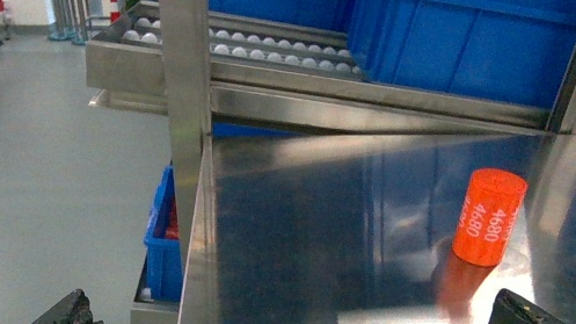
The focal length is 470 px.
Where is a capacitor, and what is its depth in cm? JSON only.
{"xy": [487, 217], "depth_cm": 42.7}
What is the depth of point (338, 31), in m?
1.205
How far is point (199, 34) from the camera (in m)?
0.654
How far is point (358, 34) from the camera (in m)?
0.966
